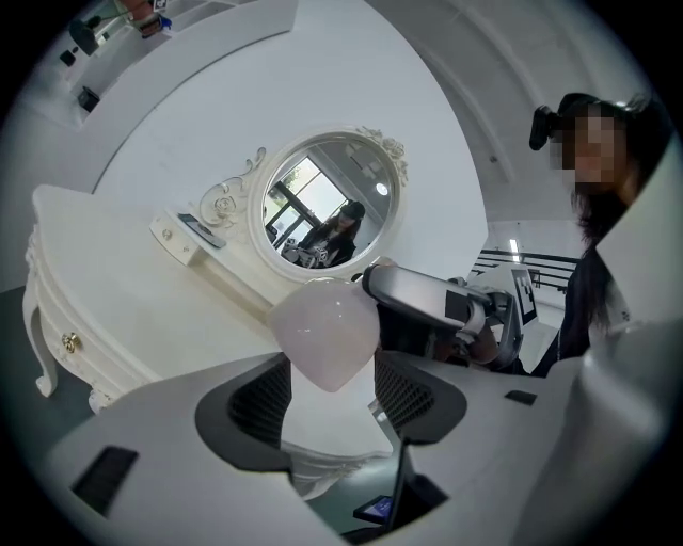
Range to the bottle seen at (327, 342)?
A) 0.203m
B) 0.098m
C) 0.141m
B)
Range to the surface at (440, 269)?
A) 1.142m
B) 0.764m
B)
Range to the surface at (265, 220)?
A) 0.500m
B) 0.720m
A)
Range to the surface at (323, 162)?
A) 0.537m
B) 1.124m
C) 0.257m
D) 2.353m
A)
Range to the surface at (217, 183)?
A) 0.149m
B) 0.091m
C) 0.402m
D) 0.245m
C)
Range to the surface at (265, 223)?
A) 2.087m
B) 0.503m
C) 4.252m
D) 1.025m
B)
